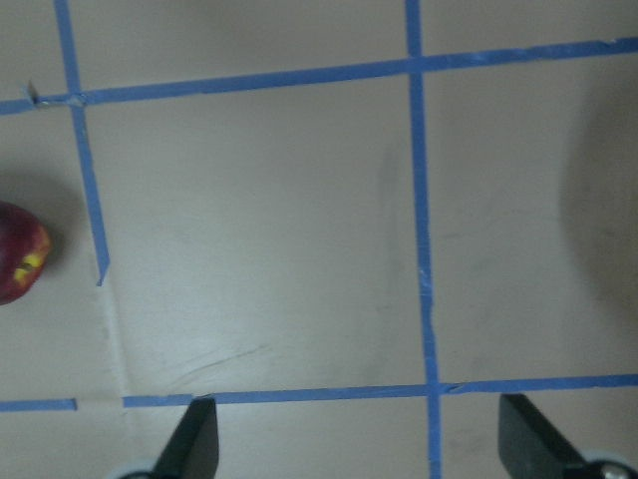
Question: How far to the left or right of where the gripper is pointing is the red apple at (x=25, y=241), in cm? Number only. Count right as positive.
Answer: -21.7

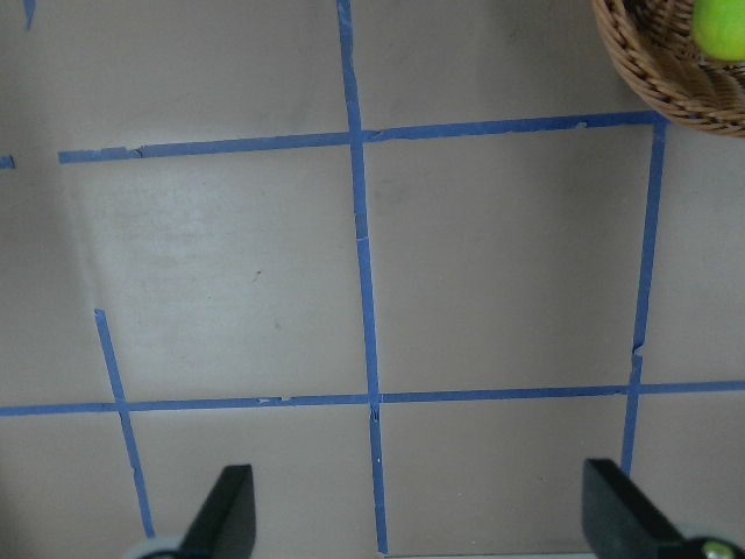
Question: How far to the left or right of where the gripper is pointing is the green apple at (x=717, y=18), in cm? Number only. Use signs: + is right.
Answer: 20.0

